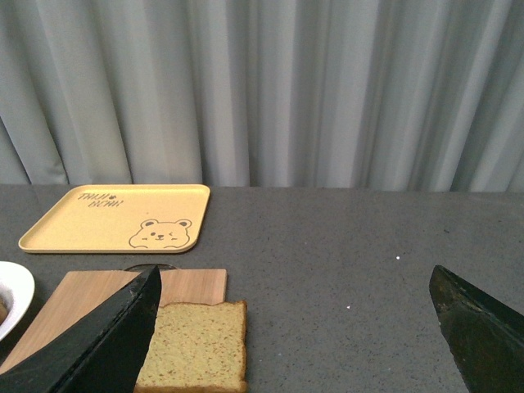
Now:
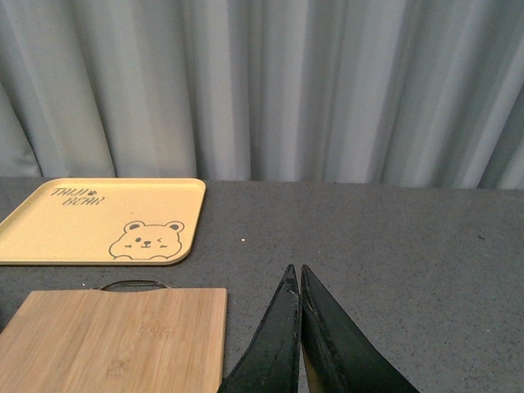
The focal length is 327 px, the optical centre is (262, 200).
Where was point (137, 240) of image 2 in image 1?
[152, 234]
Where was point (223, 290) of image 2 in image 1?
[224, 270]
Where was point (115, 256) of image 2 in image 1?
[134, 246]
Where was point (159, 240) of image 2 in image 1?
[170, 234]
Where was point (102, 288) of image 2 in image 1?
[125, 269]
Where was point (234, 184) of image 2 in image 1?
[235, 189]
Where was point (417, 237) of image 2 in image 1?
[391, 231]
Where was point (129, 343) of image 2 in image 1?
hidden
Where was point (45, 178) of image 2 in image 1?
[72, 185]
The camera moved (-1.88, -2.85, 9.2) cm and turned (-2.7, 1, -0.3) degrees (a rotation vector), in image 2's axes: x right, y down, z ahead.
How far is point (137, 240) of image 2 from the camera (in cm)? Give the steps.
In image 1: (152, 234)
Lens distortion: small
With the camera's turn undone = (152, 234) rotated by (2.7, -1, 0.3) degrees = (146, 218)
Disparity in y = 218 - 240 = -22 px
Pixels from centre = 218 - 200 = 18 px
Depth = (focal length × move down - pixels from centre × move ahead) / disparity = (327 × (-2.85) - 18 × 9.2) / (-22) = (-931.95 - 165.6) / (-22) = -1097.55 / (-22) = 49.9 cm
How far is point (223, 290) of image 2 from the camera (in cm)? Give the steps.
In image 1: (224, 270)
Lens distortion: small
With the camera's turn undone = (224, 270) rotated by (2.7, -1, 0.3) degrees = (218, 254)
Disparity in y = 254 - 290 = -36 px
Pixels from centre = 254 - 200 = 54 px
Depth = (focal length × move down - pixels from centre × move ahead) / disparity = (327 × (-2.85) - 54 × 9.2) / (-36) = (-931.95 - 496.8) / (-36) = -1428.75 / (-36) = 39.7 cm
